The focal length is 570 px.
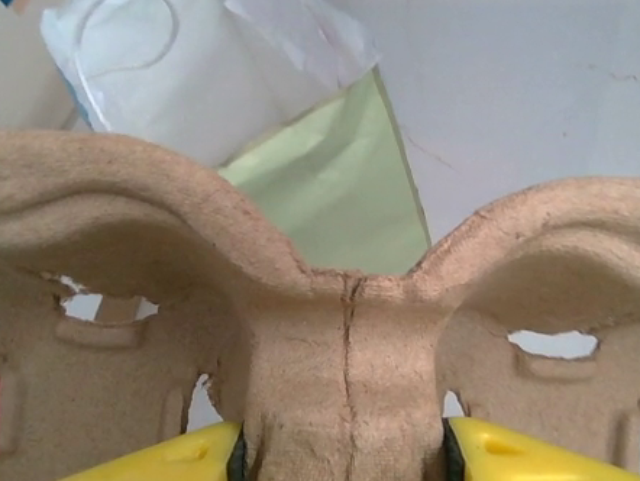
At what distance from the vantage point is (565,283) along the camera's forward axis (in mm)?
97

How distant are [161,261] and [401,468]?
0.167ft

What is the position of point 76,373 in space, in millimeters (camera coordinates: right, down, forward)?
(-49, 27, 115)

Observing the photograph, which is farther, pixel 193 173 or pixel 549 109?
pixel 549 109

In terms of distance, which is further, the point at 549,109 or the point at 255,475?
the point at 549,109

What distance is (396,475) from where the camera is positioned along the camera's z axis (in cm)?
7.9

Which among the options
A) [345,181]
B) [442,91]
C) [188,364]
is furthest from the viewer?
[442,91]

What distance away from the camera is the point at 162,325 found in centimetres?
11.1

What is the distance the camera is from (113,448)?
11.2 cm

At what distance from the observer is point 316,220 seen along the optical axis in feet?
1.06

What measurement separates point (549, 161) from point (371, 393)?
0.49 m

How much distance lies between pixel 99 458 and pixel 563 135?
1.676ft

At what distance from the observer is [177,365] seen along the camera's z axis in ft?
0.37

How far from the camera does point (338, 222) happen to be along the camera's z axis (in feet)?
1.10

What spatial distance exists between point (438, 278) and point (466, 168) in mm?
476

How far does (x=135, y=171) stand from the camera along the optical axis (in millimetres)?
81

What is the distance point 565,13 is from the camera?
0.59 meters

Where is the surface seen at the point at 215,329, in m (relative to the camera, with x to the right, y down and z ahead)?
(-0.020, 0.017, 0.109)

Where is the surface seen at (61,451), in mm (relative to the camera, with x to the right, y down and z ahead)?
(-51, 41, 113)

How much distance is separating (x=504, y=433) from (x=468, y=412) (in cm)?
2.2

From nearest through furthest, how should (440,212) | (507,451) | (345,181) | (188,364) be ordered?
1. (507,451)
2. (188,364)
3. (345,181)
4. (440,212)

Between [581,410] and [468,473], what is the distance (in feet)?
0.17

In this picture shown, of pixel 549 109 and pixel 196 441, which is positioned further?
pixel 549 109
